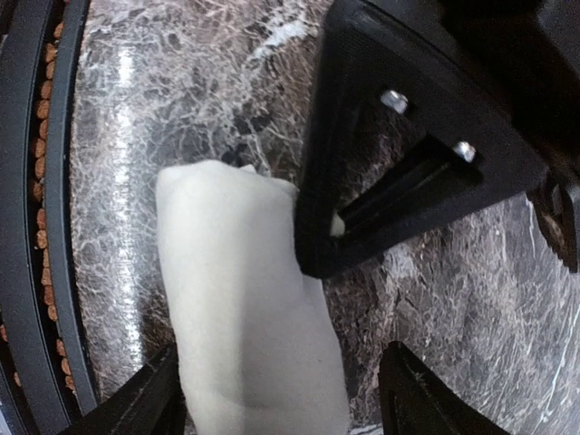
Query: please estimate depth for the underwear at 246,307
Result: 75 millimetres, roughly.
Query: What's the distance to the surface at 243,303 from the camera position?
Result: It's about 75 millimetres away.
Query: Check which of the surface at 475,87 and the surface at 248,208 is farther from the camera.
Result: It's the surface at 248,208.
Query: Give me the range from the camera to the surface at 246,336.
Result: Roughly 74 millimetres from the viewpoint.
